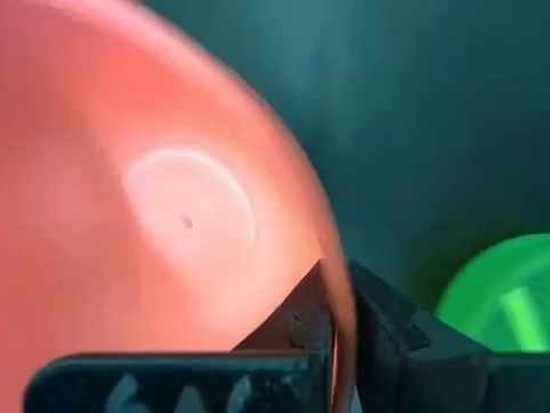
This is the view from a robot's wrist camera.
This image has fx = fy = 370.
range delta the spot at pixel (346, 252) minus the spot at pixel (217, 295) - 1.5 in
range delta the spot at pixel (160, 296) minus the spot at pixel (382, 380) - 3.1 in
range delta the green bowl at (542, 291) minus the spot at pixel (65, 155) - 1.6 in
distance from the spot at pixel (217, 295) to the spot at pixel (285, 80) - 3.8 in
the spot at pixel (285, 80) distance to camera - 6.6 in
